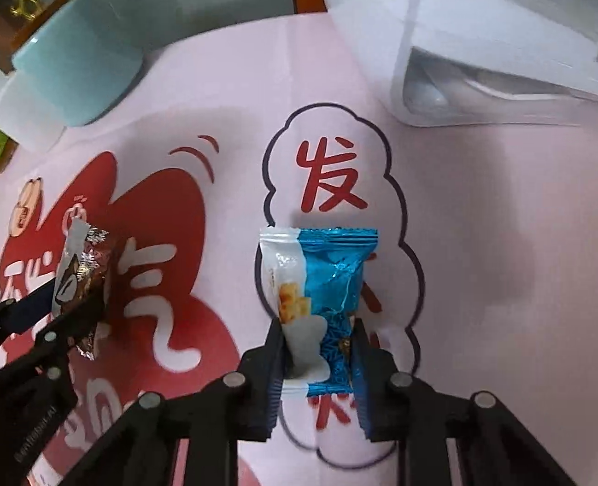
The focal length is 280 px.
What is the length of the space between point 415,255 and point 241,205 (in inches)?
3.93

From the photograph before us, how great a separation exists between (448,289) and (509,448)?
0.326 ft

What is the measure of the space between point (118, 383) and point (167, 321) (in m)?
0.062

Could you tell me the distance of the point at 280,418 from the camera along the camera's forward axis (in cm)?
12.5

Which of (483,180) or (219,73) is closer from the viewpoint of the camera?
(483,180)

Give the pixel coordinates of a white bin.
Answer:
(490, 28)

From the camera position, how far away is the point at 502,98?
0.388ft

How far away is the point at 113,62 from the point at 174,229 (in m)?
0.178

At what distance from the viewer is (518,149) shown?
14.8 cm

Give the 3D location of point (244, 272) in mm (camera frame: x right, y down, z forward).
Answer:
(-29, 16, 147)

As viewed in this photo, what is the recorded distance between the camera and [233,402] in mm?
69

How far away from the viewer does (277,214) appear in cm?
15.4

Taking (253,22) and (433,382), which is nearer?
(433,382)

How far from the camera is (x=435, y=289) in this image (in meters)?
0.133

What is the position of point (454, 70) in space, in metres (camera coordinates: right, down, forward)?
(0.074, -0.085, 0.103)

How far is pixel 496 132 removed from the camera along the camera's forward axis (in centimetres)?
15.3

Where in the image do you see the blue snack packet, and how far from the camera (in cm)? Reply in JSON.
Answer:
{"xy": [320, 286], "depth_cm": 10.3}

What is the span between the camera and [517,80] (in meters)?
0.099

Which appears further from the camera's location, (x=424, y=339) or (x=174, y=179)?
(x=174, y=179)
